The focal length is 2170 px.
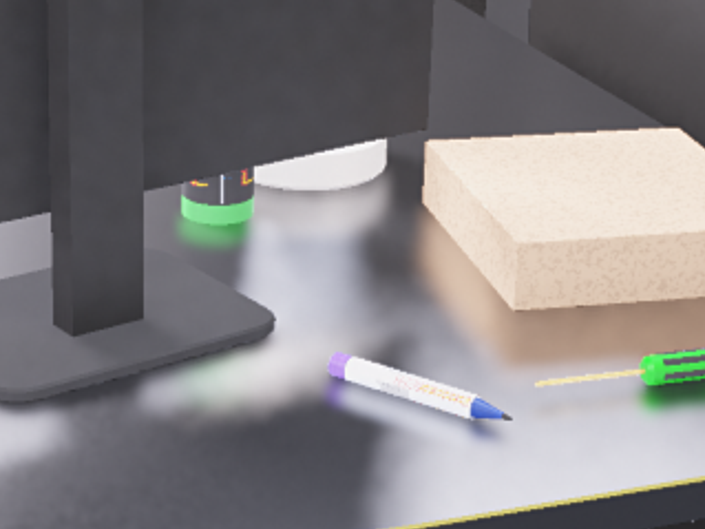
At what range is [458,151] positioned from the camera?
1.668 m

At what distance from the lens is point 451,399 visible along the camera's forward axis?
4.416 ft

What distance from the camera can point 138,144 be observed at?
55.24 inches

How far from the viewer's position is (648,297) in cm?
153.4

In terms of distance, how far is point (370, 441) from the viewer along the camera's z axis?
1.314 metres

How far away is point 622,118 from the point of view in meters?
1.930

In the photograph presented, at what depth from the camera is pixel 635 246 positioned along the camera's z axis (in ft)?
4.974

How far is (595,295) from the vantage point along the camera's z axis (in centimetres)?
152.2
